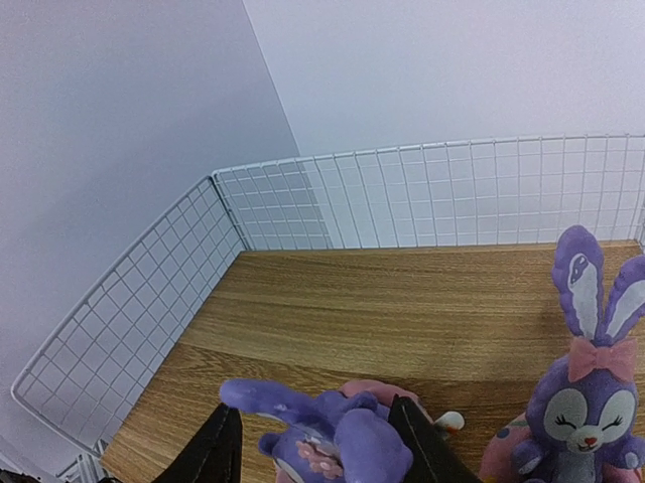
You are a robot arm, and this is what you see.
Say the depth of point (149, 18). I need it in cm.
46.4
checking depth order, point (230, 293) or point (484, 451) nearer the camera?
point (484, 451)
Which of point (245, 446) or point (363, 336) is the shorter distance from the camera?
point (245, 446)
Depth comparison between point (248, 222) and point (30, 333): which is farther?
point (30, 333)
How far are point (248, 222) and point (484, 451) from each other (cm)?
22.1
Taking depth into account, what's the distance between point (149, 18) and point (230, 293) (cm)?
52.9
